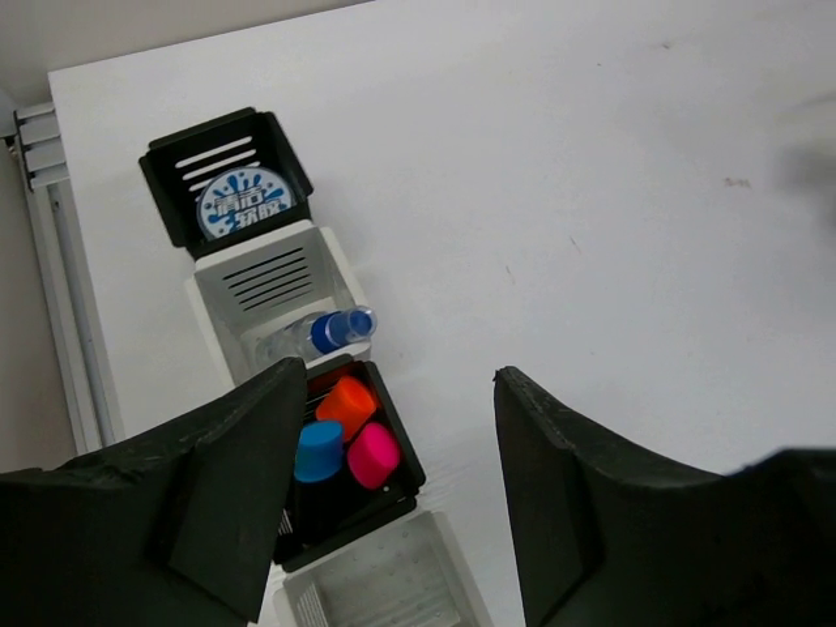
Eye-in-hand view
Question: Looking at the image, does the blue cap seen at (318, 453) sit to the right of the end effector?
Answer: no

Question: How far should I advance the hand so its fingertips are level with the blue cap seen at (318, 453)? Report lengths in centimetres. Tell me briefly.
Answer: About 3.1 cm.

